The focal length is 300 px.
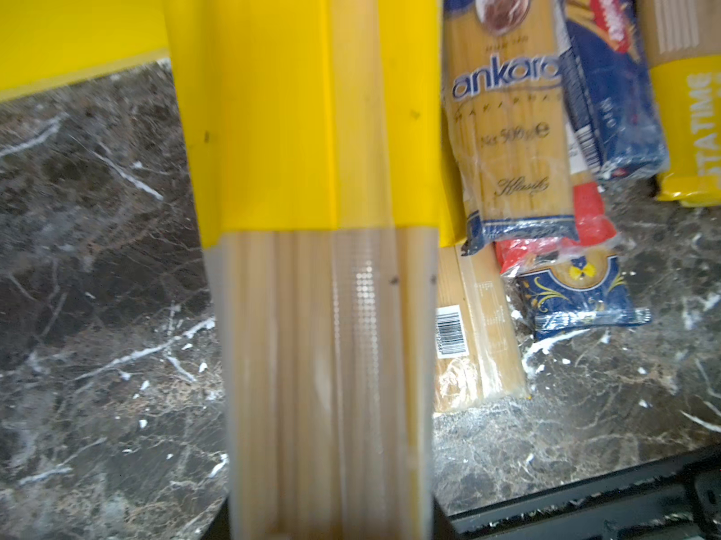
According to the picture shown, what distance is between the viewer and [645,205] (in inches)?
12.59

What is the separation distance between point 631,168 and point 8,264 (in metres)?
0.58

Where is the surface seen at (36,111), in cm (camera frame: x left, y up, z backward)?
(33.3, 15.2, -27.2)

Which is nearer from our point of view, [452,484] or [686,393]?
[452,484]

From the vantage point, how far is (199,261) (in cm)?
27.5

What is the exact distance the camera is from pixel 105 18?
0.28 meters

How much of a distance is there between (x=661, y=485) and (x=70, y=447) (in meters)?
0.52

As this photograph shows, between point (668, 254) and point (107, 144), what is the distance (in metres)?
0.55

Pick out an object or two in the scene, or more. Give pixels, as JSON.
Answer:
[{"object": "long yellow-ended clear spaghetti bag", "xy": [316, 326]}]

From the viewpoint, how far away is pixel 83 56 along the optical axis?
0.27 m

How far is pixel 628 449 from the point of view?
29.7cm

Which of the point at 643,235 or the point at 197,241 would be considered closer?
the point at 197,241

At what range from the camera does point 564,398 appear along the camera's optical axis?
29.6cm

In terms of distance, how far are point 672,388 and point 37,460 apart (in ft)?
1.88

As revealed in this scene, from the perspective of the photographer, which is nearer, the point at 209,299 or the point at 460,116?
the point at 460,116

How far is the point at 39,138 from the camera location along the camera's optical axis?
27.0cm

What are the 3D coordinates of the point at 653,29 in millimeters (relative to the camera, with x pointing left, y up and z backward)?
(-281, 218, -320)

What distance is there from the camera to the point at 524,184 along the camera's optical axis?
0.745ft
